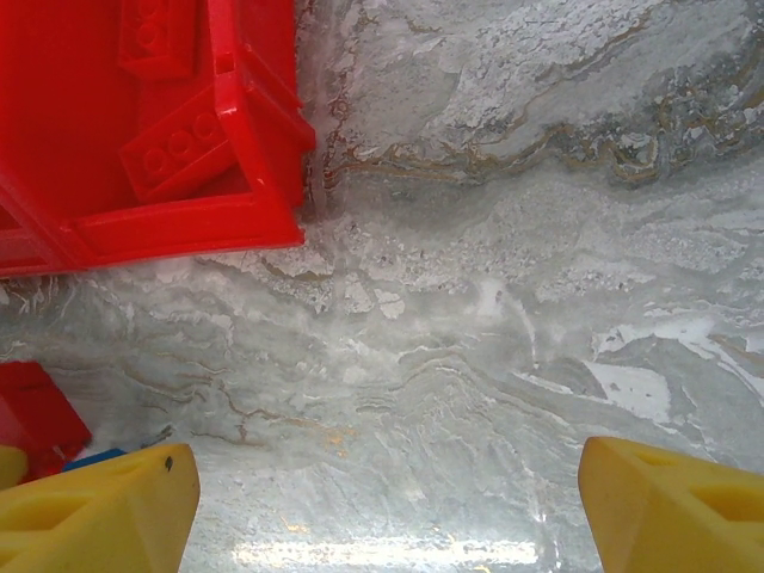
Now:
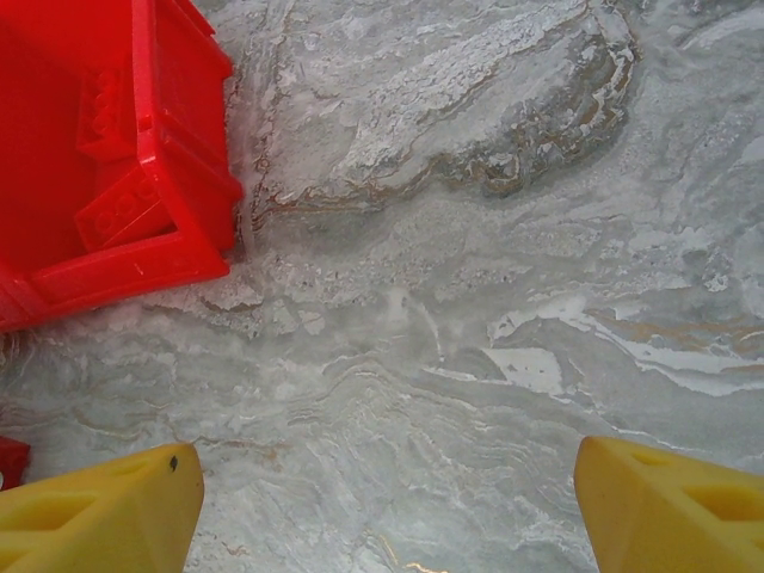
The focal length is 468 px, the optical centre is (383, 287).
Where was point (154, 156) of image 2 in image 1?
[236, 107]
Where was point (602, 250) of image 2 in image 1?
[744, 268]
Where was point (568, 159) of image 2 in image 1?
[721, 151]
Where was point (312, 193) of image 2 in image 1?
[398, 152]
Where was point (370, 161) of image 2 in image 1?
[473, 122]
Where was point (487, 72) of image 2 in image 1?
[634, 22]
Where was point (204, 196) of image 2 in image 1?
[281, 151]
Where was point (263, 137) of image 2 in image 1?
[341, 73]
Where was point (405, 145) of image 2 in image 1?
[518, 106]
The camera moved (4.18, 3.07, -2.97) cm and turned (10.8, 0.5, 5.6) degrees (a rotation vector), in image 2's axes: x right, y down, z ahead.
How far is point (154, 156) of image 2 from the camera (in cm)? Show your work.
Same point in image 1: (236, 107)
Lens distortion: small
Without the rotation = (236, 107) rotated by (-10.8, -0.5, -5.6) degrees = (227, 216)
Disparity in x = 227 − 154 = 73 px
Pixels from centre = 227 − 383 = -156 px
Depth = (focal length × move right − pixels from centre × move ahead) ÷ disparity = (468 × 4.18 − (-156) × (-2.97)) ÷ 73 = (1956.24 − 463.32) ÷ 73 = 1492.92 ÷ 73 = 20.5 cm
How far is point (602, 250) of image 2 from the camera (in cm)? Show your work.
Same point in image 1: (744, 268)
Lens distortion: small
Without the rotation = (744, 268) rotated by (-10.8, -0.5, -5.6) degrees = (739, 321)
Disparity in x = 739 − 602 = 137 px
Pixels from centre = 739 − 383 = 356 px
Depth = (focal length × move right − pixels from centre × move ahead) ÷ disparity = (468 × 4.18 − 356 × (-2.97)) ÷ 137 = (1956.24 − (-1057.32)) ÷ 137 = 3013.56 ÷ 137 = 22.0 cm
